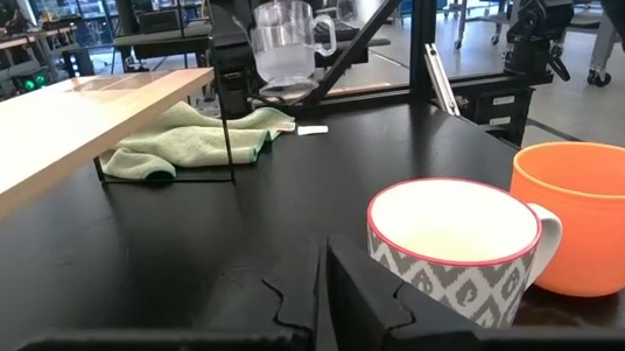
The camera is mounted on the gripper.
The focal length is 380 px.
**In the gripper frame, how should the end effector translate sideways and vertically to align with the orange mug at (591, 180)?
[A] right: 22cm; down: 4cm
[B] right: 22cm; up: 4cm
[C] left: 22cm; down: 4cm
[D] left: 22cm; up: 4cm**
A

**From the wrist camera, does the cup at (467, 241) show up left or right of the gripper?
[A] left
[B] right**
B

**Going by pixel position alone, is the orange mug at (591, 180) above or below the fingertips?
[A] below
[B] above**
B

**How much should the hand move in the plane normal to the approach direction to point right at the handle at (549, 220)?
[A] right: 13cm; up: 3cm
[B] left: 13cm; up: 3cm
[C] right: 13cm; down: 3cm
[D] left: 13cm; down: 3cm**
C

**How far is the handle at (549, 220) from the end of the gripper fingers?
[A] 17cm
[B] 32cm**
A

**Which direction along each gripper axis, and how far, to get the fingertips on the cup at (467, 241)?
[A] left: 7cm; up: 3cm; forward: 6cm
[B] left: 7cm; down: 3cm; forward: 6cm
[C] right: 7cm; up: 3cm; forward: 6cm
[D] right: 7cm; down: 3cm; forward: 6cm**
D

